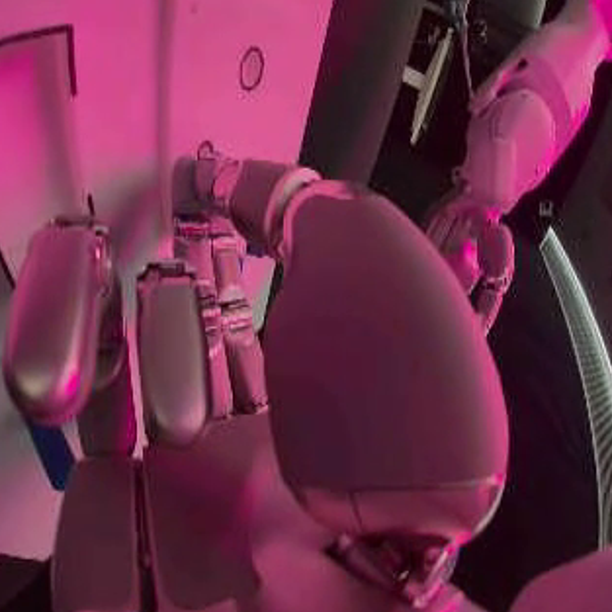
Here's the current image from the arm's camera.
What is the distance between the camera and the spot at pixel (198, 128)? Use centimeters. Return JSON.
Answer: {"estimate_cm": 11.7}
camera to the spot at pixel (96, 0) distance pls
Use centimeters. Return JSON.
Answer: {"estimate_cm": 4.4}
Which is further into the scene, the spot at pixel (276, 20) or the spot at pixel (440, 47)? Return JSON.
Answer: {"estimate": "spot at pixel (440, 47)"}
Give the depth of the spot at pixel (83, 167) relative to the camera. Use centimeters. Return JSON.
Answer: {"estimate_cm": 7.3}
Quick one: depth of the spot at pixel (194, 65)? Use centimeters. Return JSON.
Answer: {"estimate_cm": 9.4}
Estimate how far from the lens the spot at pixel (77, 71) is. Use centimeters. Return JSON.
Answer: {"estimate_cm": 5.2}
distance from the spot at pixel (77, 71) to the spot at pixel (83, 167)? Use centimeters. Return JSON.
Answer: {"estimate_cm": 3.2}
